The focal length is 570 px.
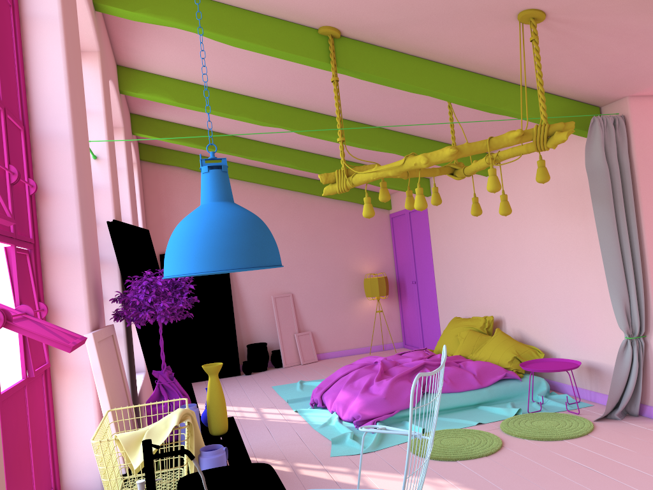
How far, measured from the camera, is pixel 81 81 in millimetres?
3259

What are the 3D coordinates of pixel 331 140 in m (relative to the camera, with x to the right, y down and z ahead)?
(0.06, -1.36, 6.92)

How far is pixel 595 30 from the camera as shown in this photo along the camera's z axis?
13.5 ft

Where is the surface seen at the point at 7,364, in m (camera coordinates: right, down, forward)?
(-1.50, 0.53, 2.67)

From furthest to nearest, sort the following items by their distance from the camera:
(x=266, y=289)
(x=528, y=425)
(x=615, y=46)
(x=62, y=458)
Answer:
1. (x=266, y=289)
2. (x=528, y=425)
3. (x=615, y=46)
4. (x=62, y=458)

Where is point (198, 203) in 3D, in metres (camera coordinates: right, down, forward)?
(-2.27, -0.84, 9.99)

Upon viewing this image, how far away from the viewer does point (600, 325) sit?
5.70 m

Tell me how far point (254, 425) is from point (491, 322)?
3.31 metres

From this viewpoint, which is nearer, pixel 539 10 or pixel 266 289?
pixel 539 10

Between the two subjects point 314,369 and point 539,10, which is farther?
point 314,369

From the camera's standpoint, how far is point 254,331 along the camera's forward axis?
10.1 m

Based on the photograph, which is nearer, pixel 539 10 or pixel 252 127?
pixel 539 10

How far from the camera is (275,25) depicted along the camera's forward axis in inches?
183

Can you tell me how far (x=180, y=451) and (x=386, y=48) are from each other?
4046 mm

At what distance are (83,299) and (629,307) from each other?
4568 mm

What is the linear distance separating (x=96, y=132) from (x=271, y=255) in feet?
9.26

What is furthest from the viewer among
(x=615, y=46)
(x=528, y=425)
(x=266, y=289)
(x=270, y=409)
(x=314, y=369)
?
(x=266, y=289)

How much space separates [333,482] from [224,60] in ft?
13.3

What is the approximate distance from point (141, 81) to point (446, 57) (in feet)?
11.1

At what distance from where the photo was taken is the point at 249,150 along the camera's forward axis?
8.39 metres

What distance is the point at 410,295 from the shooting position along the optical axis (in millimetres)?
10340

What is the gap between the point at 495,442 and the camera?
486 centimetres

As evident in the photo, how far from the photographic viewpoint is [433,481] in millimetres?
4232
